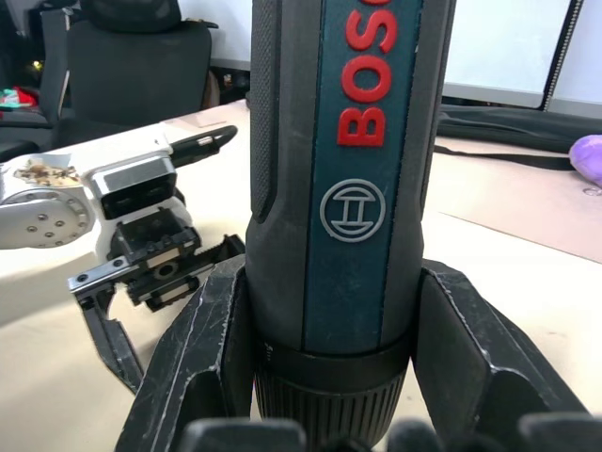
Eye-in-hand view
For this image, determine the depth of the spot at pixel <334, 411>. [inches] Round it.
3 inches
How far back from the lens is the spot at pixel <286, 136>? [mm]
64 millimetres
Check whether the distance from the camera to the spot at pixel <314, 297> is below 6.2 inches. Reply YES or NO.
YES
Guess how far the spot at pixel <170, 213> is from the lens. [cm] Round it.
18 centimetres
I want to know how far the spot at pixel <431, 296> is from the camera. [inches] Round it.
3 inches
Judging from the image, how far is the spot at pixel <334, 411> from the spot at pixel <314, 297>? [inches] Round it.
1 inch
